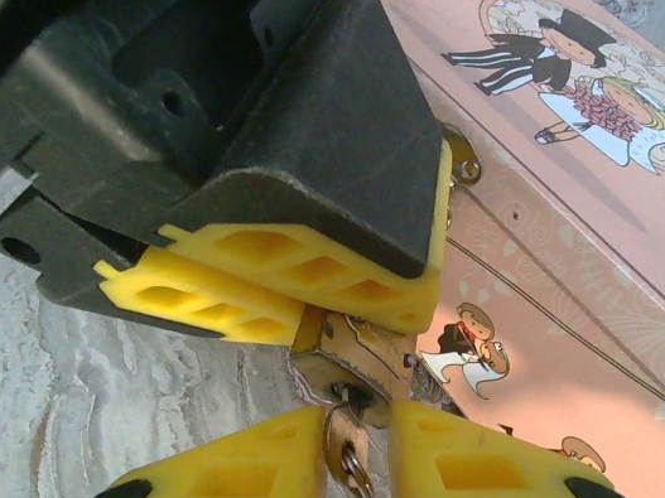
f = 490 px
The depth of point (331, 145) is 6 centimetres.
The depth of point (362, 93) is 7 centimetres.
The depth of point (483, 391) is 16 centimetres.
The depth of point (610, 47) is 21 centimetres.
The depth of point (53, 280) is 8 centimetres.
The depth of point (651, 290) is 11 centimetres.
